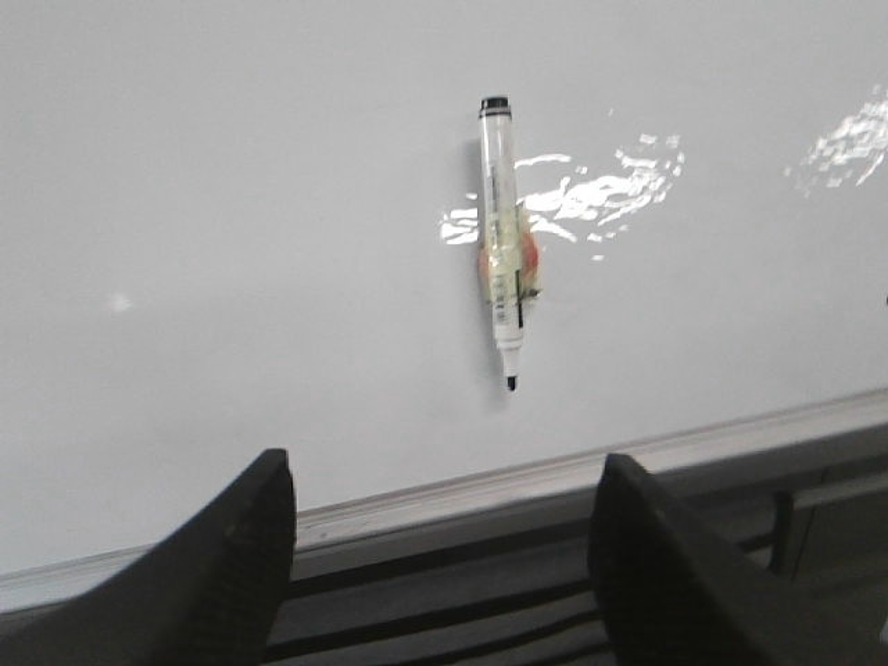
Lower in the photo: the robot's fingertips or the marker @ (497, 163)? the robot's fingertips
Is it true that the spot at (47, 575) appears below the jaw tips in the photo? yes
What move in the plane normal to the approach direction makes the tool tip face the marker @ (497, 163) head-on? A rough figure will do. right: 3 centimeters, up: 2 centimeters
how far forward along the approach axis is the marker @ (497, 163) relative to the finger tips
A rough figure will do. about 22 centimeters
